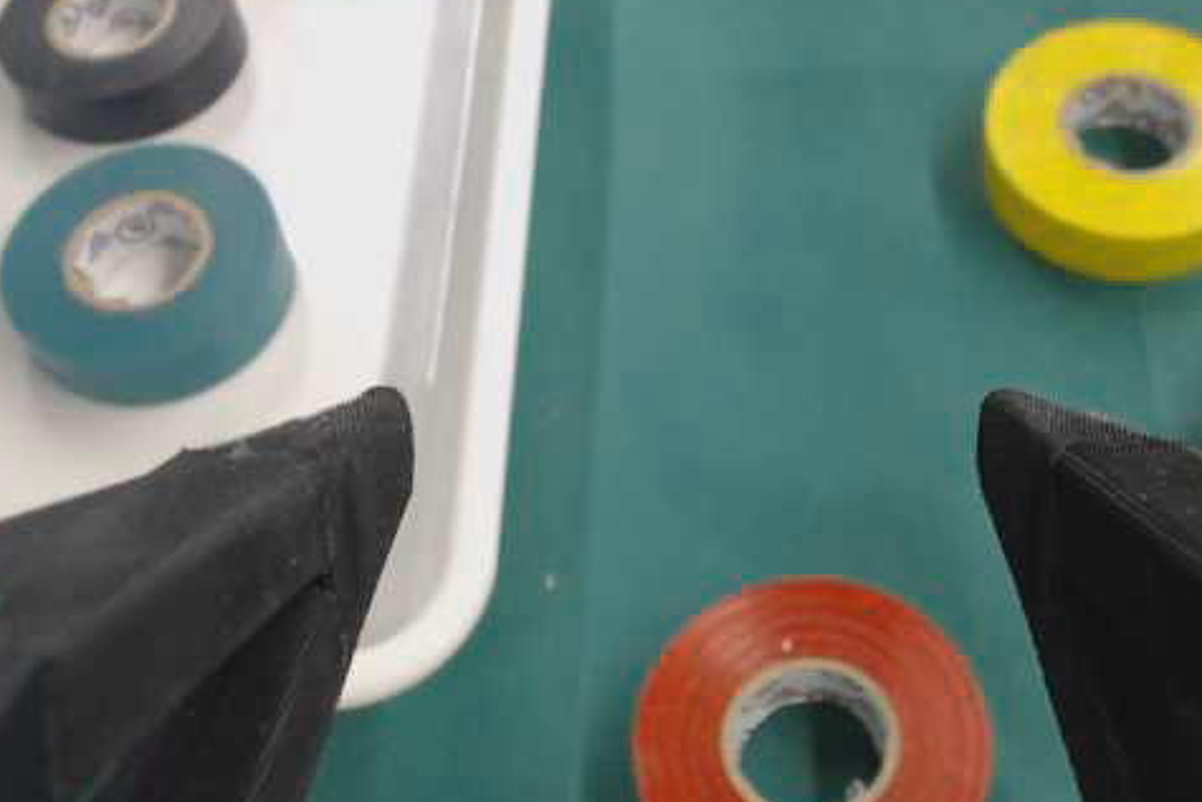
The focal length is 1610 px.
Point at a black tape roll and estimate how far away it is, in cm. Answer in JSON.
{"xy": [120, 41], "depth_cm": 46.7}
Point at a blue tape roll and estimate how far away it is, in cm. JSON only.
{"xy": [148, 277], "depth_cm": 42.8}
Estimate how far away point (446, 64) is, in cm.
47.2
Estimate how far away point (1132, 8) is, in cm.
46.9
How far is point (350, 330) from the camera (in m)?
0.421
